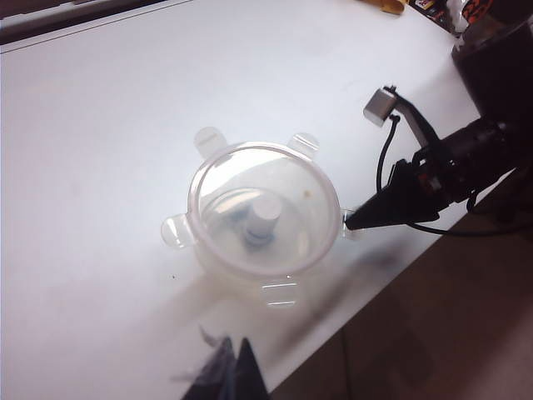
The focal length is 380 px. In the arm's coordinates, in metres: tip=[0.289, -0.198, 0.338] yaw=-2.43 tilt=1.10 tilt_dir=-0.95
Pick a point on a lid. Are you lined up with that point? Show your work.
Lid: at (263, 204)
Spot straight below the gripper: below the picture
Error right in the picture ≈ 0.039 m
Error up in the picture ≈ 0.199 m
Picture right, in the arm's axes = (cos(yaw), sin(yaw)) = (cos(-2.43), sin(-2.43)) = (-0.757, -0.653)
Picture up, in the arm's axes = (-sin(yaw), cos(yaw)) = (0.653, -0.757)
Move = error right · picture right + error up · picture up = 0.039 · (-0.757, -0.653) + 0.199 · (0.653, -0.757) = (0.100, -0.176) m
Target = tip + move = (0.289, -0.198) + (0.100, -0.176) = (0.389, -0.374) m
Length of the move = √(0.100² + (-0.176)²) = 0.202 m
Lined up (within 0.02 m)? 0.202 ≥ 0.02, so no
